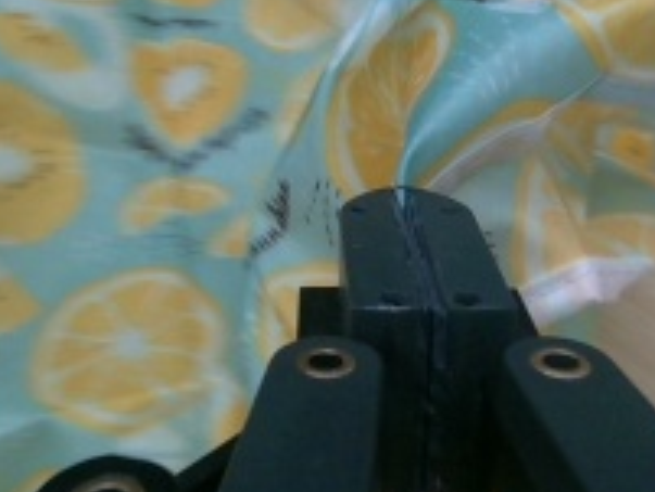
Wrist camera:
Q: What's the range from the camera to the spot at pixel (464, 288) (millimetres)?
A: Approx. 83 millimetres
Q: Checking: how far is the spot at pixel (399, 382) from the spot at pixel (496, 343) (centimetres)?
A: Approx. 1.2 centimetres
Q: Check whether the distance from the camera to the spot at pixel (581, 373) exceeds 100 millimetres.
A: No
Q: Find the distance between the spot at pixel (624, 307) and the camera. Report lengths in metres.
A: Approx. 0.235 metres
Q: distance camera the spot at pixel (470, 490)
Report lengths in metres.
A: Approx. 0.084 metres
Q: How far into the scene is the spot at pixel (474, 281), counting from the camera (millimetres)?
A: Approx. 85 millimetres
